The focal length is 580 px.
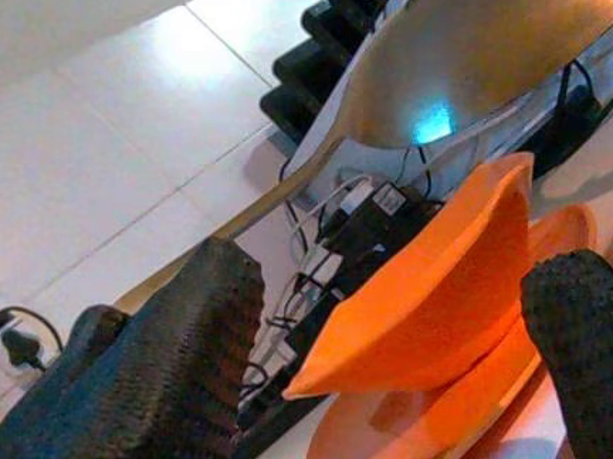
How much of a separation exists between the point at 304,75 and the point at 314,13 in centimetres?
9.5

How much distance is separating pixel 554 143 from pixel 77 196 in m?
0.679

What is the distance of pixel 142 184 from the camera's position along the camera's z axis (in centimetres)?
91.5

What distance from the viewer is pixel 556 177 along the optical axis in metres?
0.466

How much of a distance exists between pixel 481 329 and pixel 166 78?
863 mm

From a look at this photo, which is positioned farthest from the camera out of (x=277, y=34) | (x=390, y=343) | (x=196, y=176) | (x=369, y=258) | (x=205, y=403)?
(x=277, y=34)

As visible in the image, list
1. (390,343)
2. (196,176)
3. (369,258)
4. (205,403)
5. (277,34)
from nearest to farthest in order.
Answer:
(205,403) → (390,343) → (369,258) → (196,176) → (277,34)

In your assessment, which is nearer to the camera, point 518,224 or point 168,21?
point 518,224

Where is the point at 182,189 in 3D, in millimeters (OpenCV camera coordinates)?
(-196, -66, 932)

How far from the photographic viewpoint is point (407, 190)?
0.765 metres

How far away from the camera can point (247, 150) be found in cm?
99.8

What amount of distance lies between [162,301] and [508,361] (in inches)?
8.18

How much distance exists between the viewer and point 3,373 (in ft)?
2.493

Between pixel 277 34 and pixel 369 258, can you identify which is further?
pixel 277 34

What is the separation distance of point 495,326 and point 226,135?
0.789 meters

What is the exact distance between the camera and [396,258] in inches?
16.48

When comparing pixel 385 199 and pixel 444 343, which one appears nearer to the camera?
pixel 444 343

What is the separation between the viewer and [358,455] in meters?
0.329

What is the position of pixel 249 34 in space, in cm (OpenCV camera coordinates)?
(-10.8, -37.7, 110.3)

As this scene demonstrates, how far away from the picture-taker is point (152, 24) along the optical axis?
1.039m

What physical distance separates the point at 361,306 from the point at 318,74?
1.731 feet

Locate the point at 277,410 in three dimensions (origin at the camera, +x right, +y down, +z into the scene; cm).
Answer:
(-2.9, 19.0, 60.2)

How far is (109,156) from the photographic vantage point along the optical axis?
3.008 feet
